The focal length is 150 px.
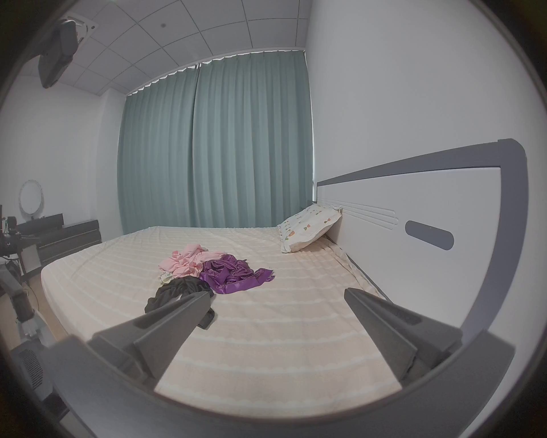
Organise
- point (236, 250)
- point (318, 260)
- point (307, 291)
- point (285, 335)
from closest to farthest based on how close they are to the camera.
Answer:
point (285, 335)
point (307, 291)
point (318, 260)
point (236, 250)

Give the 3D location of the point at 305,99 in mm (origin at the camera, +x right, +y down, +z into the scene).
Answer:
(417, -1515, 1529)

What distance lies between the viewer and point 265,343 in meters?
0.297

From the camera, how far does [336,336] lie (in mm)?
300

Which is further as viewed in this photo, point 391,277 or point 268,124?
point 268,124

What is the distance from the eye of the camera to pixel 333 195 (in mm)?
963

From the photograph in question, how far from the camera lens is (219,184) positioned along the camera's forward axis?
1799mm

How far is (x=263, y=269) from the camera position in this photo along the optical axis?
0.649m

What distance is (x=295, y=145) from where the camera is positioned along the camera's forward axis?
66.34 inches

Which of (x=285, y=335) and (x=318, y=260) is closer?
(x=285, y=335)

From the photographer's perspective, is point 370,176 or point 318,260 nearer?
point 370,176

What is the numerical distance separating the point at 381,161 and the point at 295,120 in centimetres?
155.1

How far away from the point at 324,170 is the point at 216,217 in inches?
55.85

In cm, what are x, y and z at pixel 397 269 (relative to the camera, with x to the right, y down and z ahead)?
(37.1, 14.9, 34.8)

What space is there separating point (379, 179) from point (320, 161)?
99.9cm

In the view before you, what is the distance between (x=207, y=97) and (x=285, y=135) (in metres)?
1.248

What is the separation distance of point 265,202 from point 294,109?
1243 millimetres

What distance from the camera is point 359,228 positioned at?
0.612 meters

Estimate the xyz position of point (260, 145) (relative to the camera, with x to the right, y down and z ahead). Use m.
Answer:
(-0.154, -0.905, 1.692)

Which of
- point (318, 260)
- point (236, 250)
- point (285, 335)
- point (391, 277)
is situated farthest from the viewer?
point (236, 250)

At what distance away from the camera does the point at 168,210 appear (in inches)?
75.60

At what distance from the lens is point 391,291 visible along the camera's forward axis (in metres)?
0.359

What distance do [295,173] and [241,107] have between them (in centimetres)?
111.9
